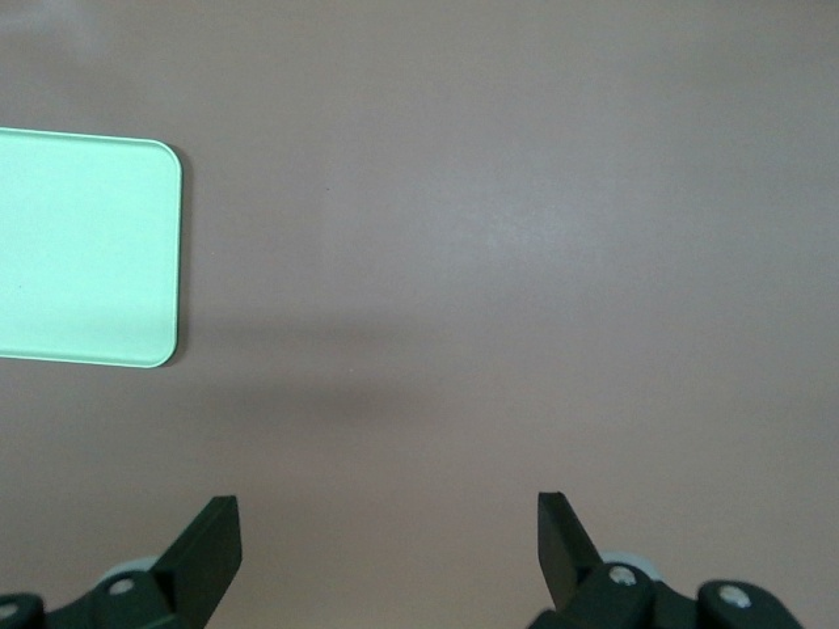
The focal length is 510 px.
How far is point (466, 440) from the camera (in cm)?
62.1
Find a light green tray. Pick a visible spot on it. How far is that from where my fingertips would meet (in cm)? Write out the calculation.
Where the fingertips would meet: pixel (389, 501), depth ~ 16.4 cm
Light green tray: pixel (88, 202), depth ~ 58.8 cm
Ahead = object depth - fingertip depth = 58.8 - 16.4 = 42.4 cm
Right of the fingertips ~ -38.1 cm
Down from the fingertips ~ -19.3 cm
Straight-line distance = sqrt(ahead**2 + right**2 + down**2) = sqrt(42.4**2 + (-38.1)**2 + (-19.3)**2) = 60.2 cm
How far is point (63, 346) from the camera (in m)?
0.607
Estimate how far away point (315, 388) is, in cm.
61.5
